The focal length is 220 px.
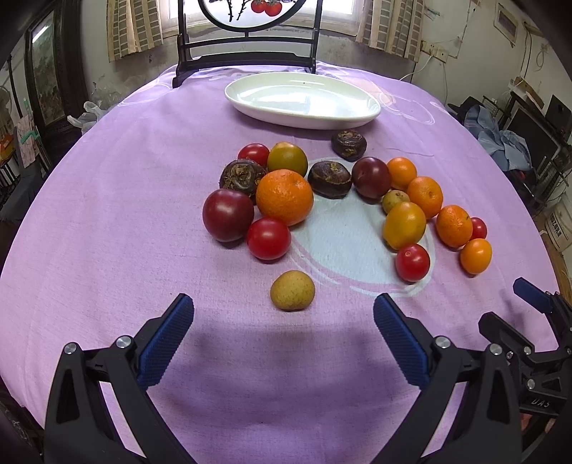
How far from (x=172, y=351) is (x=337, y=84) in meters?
0.49

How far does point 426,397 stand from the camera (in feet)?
0.13

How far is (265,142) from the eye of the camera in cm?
25.0

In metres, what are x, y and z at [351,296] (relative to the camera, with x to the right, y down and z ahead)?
(0.049, 0.044, 0.148)

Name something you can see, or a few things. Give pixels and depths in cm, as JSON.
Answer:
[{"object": "dark plum", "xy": [228, 215], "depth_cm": 14.6}, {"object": "small yellow-green fruit", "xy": [292, 290], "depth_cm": 13.0}, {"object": "white oval dish", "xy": [302, 100], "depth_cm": 33.4}, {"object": "cherry tomato", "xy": [268, 238], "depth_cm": 14.7}, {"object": "purple tablecloth", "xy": [107, 221], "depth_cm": 17.0}]

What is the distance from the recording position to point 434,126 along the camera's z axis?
0.35 meters

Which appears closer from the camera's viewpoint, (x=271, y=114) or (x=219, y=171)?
(x=219, y=171)

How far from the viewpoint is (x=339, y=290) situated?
0.493 feet

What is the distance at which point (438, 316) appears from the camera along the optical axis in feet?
0.45

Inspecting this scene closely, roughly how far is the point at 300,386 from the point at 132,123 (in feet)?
1.41

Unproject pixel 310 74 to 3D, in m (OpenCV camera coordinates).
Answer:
(0.059, -0.343, 0.375)

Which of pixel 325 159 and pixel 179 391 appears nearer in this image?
pixel 179 391

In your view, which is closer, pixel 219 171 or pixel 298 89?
pixel 219 171

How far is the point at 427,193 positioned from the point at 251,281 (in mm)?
180

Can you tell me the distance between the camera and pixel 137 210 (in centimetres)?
18.1

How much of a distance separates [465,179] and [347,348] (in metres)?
0.33

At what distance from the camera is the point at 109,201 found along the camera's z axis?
0.18 metres

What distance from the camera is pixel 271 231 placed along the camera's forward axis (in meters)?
0.15
